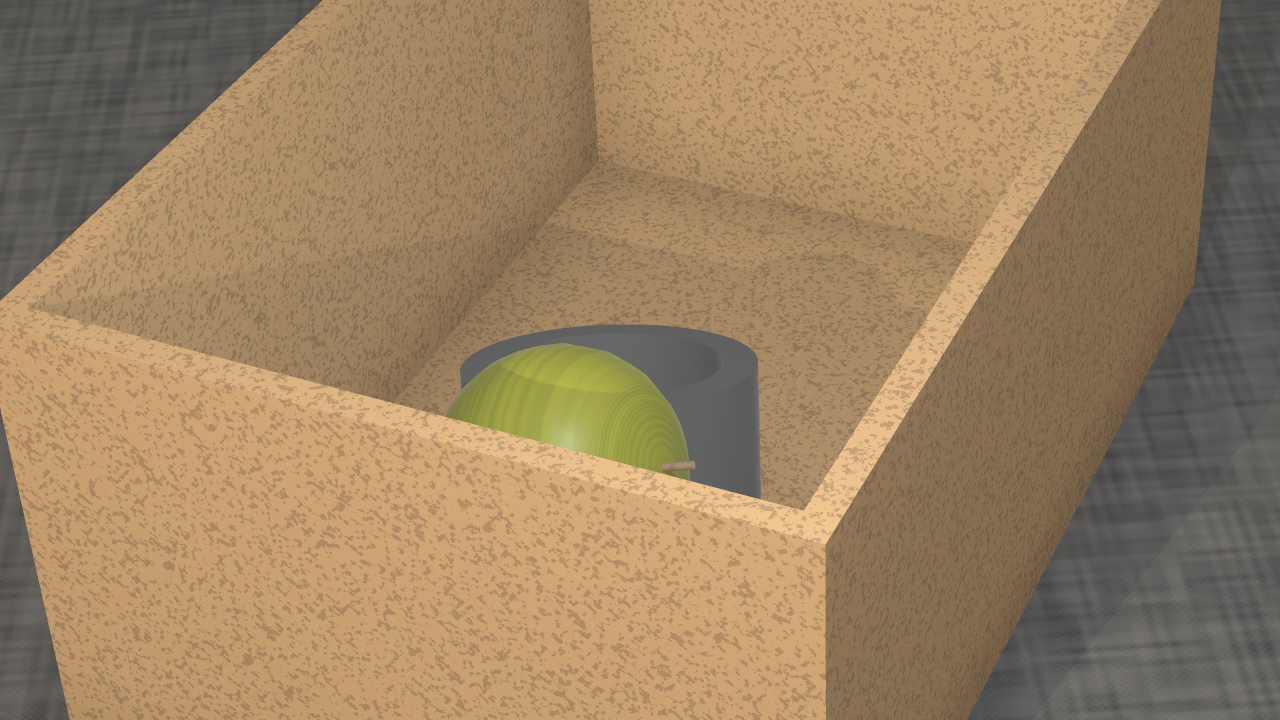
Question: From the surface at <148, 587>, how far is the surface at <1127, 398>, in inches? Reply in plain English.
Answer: The distance is about 14.6 in.

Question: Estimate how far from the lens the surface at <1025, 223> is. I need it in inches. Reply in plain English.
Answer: Its depth is about 32.5 in.

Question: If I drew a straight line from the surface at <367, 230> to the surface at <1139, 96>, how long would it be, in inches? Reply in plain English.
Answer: Just about 10.7 in.

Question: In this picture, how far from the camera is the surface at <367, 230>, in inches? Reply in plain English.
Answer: Depth: 39.1 in.

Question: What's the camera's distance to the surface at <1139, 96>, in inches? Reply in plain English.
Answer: Approximately 36.5 in.

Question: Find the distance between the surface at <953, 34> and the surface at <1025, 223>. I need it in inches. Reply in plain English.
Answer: About 9.7 in.

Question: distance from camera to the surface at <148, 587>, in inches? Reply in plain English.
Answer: 33.3 in, roughly.

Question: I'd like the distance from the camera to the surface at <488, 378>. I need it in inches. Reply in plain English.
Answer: I'd say 33.0 in.

